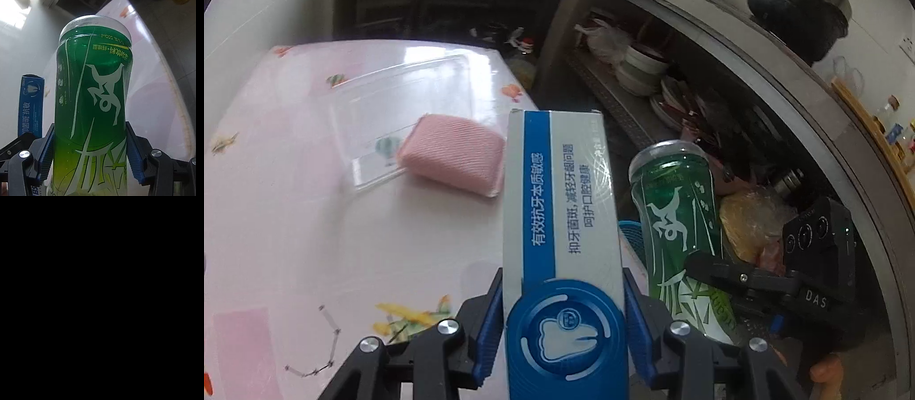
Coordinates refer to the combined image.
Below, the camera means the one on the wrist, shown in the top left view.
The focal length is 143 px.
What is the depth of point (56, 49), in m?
0.959
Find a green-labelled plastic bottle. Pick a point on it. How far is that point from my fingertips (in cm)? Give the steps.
Where the fingertips would meet: at (91, 129), depth ≈ 12.9 cm
Green-labelled plastic bottle: at (93, 105), depth ≈ 9.2 cm
Ahead = object depth − fingertip depth = 9.2 − 12.9 = -3.7 cm
Right of the fingertips ≈ 0.0 cm
Down from the fingertips ≈ -2.6 cm
Distance = √(ahead² + right² + down²) = √((-3.7)² + 0.0² + (-2.6)²) = 4.5 cm
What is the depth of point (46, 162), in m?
0.080
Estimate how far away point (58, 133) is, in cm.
9.6
